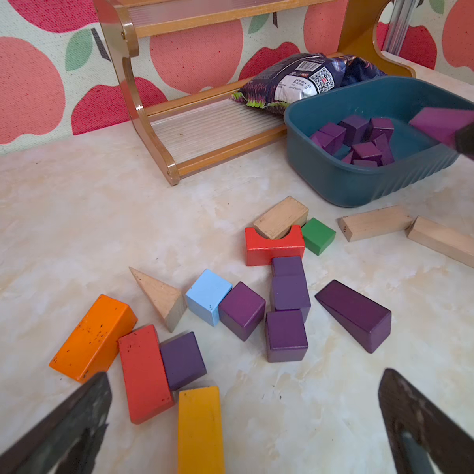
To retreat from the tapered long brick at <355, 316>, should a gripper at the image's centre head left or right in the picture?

left

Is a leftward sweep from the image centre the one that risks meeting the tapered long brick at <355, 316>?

no

